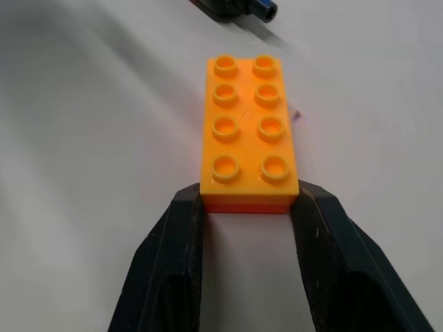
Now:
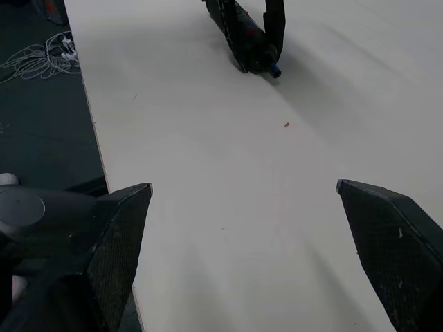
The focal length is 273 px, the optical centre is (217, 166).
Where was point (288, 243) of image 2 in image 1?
out of view
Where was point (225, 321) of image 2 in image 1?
out of view
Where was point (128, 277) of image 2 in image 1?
on the gripper
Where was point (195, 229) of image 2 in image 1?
out of view
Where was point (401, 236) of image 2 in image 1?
on the gripper
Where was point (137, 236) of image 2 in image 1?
on the gripper
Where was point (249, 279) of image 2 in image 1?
out of view
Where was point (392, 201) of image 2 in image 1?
on the gripper
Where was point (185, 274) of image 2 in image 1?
out of view
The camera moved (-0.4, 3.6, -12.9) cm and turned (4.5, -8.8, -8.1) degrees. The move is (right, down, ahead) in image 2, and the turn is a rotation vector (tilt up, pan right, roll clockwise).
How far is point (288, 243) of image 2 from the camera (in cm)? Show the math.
Match in image 1: out of view, so can't triangulate
Depth ≈ 18.1 cm
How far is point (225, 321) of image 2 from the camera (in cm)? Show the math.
Match in image 1: out of view, so can't triangulate
Depth ≈ 15.8 cm
